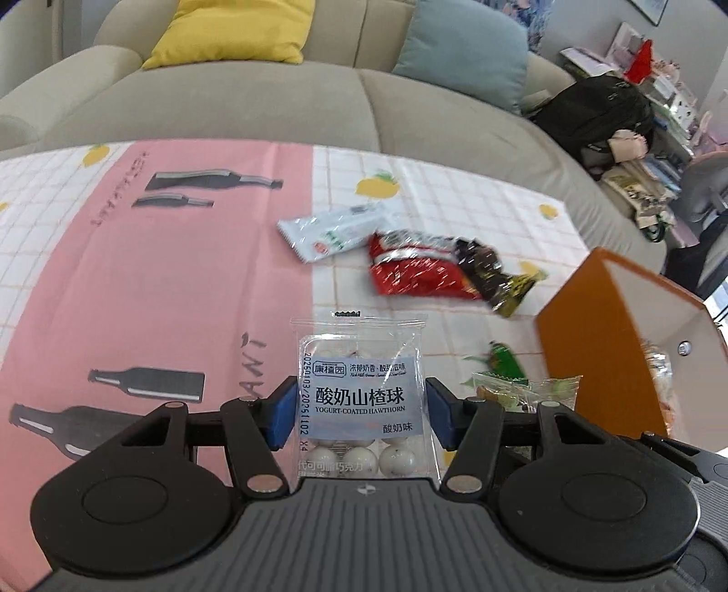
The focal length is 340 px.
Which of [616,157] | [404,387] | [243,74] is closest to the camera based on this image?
[404,387]

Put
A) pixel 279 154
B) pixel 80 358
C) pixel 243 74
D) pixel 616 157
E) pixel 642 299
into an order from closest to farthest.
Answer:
1. pixel 80 358
2. pixel 642 299
3. pixel 279 154
4. pixel 243 74
5. pixel 616 157

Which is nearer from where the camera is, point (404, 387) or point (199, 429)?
point (199, 429)

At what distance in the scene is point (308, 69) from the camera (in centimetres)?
70.9

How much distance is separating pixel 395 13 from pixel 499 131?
2.005ft

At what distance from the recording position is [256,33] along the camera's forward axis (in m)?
0.647

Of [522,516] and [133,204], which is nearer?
[522,516]

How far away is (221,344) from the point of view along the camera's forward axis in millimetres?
247

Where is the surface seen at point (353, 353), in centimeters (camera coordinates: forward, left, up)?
(14.3, 0.5, -2.1)

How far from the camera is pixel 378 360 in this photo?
14.1cm

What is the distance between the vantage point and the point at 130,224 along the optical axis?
11.61 inches

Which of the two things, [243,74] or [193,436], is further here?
[243,74]

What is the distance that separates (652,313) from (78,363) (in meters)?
0.617

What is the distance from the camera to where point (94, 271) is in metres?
0.250

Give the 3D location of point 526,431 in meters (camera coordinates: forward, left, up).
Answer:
(0.087, -0.047, -0.037)

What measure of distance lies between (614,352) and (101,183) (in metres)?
0.595

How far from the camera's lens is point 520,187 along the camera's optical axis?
0.573 metres

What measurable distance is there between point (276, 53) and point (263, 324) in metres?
0.795

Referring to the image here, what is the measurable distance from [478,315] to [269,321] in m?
0.203

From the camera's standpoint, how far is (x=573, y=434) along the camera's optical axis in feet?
0.254

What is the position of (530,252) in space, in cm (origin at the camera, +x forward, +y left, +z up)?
(43.3, -23.0, 7.2)

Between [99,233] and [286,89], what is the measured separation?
1.639 feet

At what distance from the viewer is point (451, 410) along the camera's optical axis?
10.6 cm
